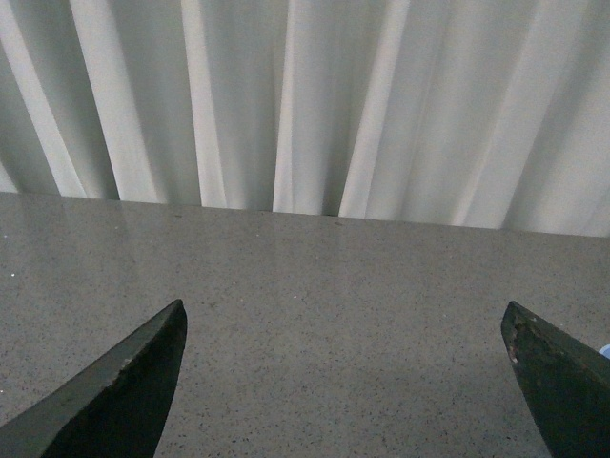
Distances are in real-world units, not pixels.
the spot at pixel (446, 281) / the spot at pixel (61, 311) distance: 50 centimeters
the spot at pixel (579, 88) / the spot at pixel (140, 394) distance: 66 centimeters
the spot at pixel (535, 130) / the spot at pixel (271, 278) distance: 44 centimeters
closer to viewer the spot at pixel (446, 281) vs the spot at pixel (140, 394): The spot at pixel (140, 394)
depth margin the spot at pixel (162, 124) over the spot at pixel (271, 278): 9 centimeters
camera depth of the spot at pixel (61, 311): 46 centimeters
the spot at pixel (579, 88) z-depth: 53 centimeters
